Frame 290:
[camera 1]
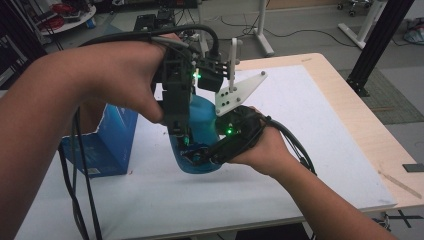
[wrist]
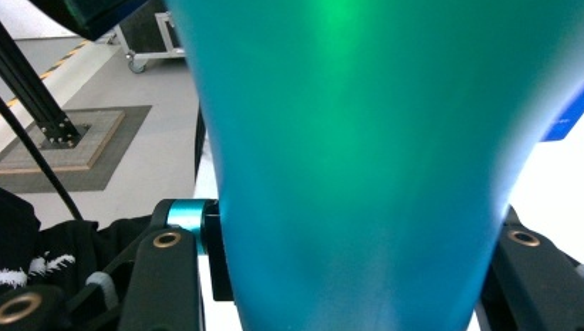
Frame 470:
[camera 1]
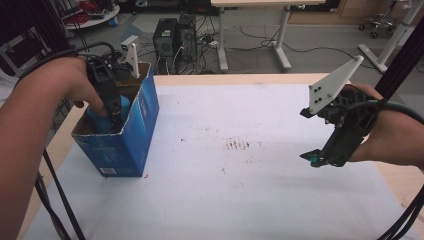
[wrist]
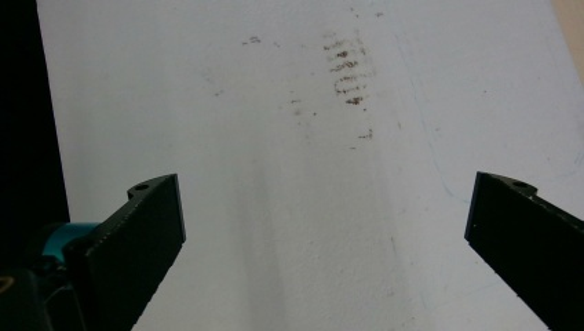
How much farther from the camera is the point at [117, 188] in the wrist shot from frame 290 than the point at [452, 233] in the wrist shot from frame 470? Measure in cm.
104.4 centimetres
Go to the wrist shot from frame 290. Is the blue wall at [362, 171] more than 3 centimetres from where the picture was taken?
Yes
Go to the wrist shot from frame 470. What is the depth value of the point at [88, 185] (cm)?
Around 22.4 centimetres
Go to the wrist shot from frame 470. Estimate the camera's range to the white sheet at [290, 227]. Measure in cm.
Around 24.4 centimetres
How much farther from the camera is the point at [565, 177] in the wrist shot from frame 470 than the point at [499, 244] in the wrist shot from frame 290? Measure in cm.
22.9 centimetres
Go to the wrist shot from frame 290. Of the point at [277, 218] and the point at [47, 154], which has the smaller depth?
The point at [277, 218]
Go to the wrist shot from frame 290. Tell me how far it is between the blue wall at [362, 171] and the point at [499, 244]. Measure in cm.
Around 4.7 centimetres
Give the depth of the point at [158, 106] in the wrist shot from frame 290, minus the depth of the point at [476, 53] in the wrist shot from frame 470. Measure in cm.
148.0 centimetres
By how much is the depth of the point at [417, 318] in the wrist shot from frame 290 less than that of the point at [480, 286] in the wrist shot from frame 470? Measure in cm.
20.0 centimetres
